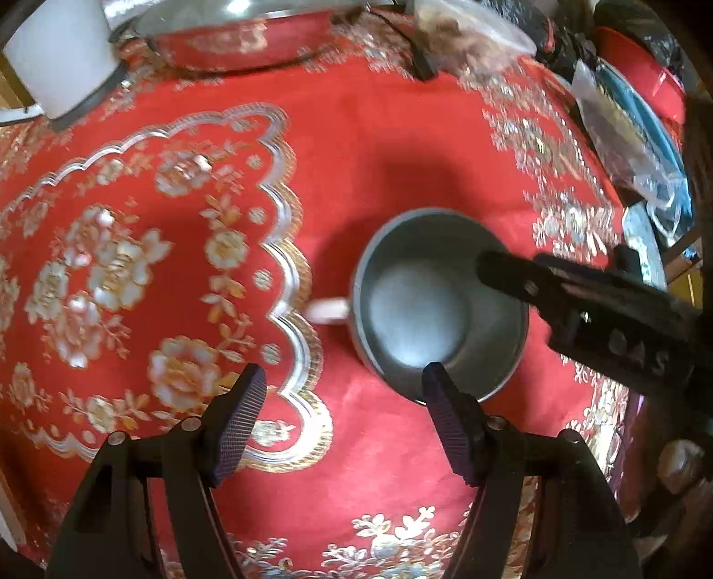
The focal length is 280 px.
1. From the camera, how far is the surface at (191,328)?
The distance between the lens and the surface at (191,328) is 14.8 centimetres.
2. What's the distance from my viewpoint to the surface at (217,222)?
In this image, the depth of the surface at (217,222) is roughly 16.6 centimetres.
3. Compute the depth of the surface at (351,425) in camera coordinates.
Seen from the camera, the surface at (351,425) lies at a depth of 15.4 centimetres.
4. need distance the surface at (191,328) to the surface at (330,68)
The surface at (191,328) and the surface at (330,68) are 27.1 centimetres apart.
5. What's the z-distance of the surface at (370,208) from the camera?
In this image, the depth of the surface at (370,208) is roughly 18.7 centimetres.
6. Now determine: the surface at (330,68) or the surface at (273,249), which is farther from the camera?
Checking the surface at (330,68) against the surface at (273,249), the farther from the camera turns out to be the surface at (330,68).
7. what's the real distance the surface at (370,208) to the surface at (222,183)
The distance of the surface at (370,208) from the surface at (222,183) is about 10.7 centimetres.
